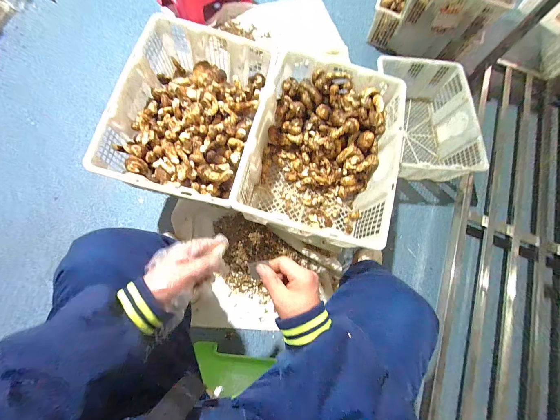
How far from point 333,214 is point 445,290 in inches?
19.43

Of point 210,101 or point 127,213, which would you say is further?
point 127,213

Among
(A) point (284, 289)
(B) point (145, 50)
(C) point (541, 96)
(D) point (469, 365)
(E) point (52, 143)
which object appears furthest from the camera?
(C) point (541, 96)

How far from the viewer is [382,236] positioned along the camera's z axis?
0.522m

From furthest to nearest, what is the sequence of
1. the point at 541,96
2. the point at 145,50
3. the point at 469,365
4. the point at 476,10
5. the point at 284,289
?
the point at 541,96 > the point at 476,10 > the point at 469,365 > the point at 145,50 > the point at 284,289

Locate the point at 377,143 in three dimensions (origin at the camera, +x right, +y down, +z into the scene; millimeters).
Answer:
(269, -182, 654)

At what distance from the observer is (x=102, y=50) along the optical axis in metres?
1.057

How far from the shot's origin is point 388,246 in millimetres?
851

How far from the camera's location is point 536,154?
884 mm

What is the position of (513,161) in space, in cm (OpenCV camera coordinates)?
(87.6, -18.1, 89.4)

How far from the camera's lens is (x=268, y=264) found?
0.342 metres

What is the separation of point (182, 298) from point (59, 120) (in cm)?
104.5

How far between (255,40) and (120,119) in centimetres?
69.2

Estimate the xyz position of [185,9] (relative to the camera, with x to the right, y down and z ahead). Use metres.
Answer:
(-0.395, -0.840, 0.998)

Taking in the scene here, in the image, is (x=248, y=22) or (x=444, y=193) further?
(x=248, y=22)

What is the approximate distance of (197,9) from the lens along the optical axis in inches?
39.60

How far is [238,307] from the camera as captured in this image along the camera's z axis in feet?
2.547

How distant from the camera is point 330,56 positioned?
992 mm

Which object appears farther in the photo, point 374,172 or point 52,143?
point 52,143

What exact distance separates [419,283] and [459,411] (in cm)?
36.3

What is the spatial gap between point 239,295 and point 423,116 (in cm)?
101.9

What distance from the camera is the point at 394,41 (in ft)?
3.389

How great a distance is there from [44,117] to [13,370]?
1087 mm
